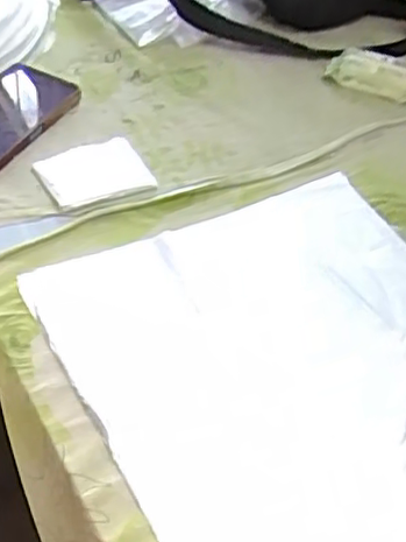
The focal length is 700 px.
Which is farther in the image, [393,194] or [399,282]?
[393,194]

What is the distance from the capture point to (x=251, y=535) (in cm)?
41.5

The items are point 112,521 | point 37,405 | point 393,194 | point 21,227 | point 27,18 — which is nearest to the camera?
point 112,521

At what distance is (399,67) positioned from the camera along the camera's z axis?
74.7 cm

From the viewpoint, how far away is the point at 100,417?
44.7 cm

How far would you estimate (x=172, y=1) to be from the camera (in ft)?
2.574

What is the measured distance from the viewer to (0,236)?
556mm

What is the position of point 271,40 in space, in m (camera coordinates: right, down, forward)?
(0.067, -0.231, 0.782)

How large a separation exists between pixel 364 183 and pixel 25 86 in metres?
0.323

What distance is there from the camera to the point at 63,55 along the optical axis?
73.8cm

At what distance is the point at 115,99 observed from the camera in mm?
700

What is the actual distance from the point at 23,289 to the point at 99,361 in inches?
3.34

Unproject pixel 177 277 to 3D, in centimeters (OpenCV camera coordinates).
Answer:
(-2.0, 0.7, 53.4)

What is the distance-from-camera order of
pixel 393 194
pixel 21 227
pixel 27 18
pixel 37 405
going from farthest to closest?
1. pixel 27 18
2. pixel 393 194
3. pixel 21 227
4. pixel 37 405

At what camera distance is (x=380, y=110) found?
0.730 metres

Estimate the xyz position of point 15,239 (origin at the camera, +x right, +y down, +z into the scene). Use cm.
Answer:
(-14.8, -2.4, 55.3)

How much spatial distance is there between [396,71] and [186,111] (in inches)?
8.25

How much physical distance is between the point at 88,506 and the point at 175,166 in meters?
0.336

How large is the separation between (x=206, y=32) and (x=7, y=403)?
0.468 metres

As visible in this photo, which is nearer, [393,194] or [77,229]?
[77,229]

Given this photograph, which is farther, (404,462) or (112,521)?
(404,462)

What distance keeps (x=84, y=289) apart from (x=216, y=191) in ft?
0.544

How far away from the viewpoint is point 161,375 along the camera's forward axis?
0.479 meters
